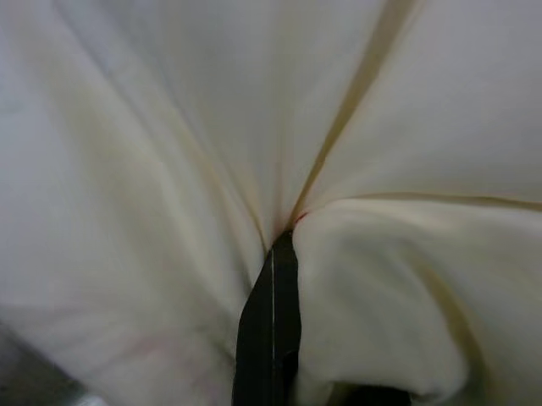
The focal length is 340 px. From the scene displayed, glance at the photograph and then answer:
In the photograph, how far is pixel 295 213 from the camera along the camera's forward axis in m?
0.087

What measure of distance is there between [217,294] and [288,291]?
2.7 cm

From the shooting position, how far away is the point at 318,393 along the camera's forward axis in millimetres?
64

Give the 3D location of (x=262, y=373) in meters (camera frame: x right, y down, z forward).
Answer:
(-0.001, 0.030, 0.061)

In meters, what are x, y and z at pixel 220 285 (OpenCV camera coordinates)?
(-0.013, 0.021, 0.089)

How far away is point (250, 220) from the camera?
0.289ft

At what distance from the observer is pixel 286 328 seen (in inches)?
2.58

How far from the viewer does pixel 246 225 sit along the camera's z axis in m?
0.088

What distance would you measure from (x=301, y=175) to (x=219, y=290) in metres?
0.036

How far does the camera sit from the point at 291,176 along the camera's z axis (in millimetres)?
85

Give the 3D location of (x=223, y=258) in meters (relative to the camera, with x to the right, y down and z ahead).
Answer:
(-0.012, 0.014, 0.090)

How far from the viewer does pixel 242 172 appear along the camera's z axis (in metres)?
0.086

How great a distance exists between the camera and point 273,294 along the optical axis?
0.070 metres

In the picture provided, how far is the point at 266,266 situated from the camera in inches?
2.95
